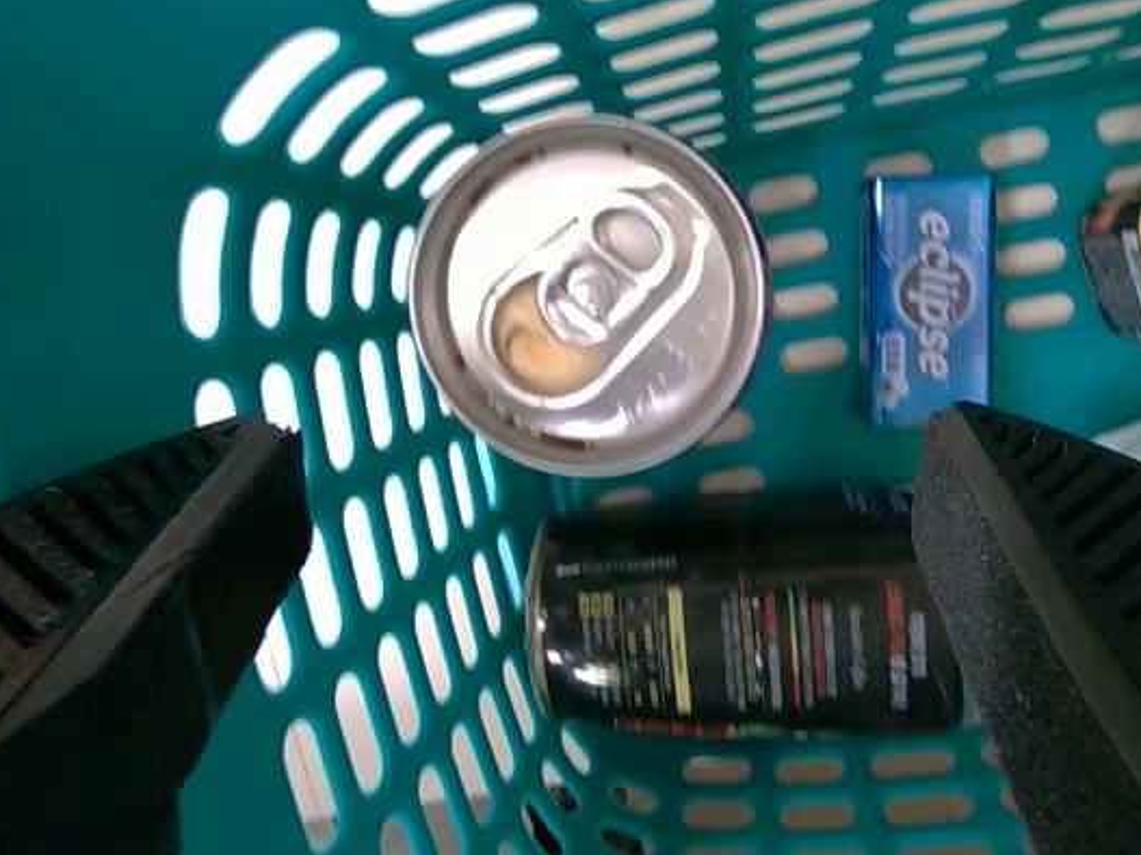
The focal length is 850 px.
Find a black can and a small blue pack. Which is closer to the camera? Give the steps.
Black can: pixel (778, 611), depth ≈ 22.0 cm
Small blue pack: pixel (925, 226), depth ≈ 24.6 cm
Compare the depths: 22.0 < 24.6
Closer: black can
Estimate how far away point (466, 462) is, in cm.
24.6
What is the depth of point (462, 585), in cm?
23.3
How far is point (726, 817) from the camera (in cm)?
25.6
